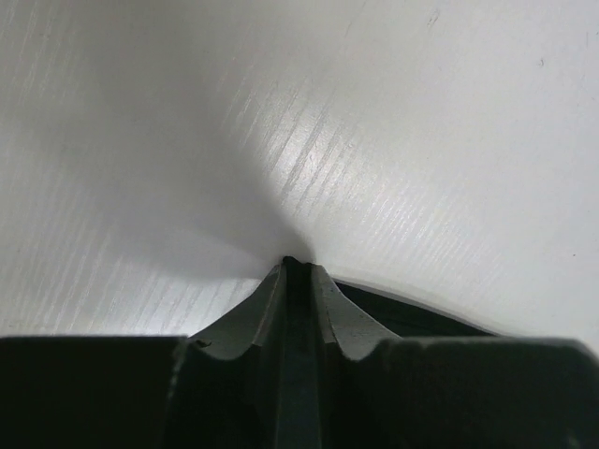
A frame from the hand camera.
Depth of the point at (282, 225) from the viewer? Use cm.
Around 14.1 cm.

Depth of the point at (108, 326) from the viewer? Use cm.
Around 14.2 cm.

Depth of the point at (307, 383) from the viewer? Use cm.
Around 17.1 cm.

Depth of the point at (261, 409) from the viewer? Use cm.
Around 7.3 cm.

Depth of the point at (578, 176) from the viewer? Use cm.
Around 17.0 cm.

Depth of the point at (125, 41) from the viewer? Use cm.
Around 10.3 cm.

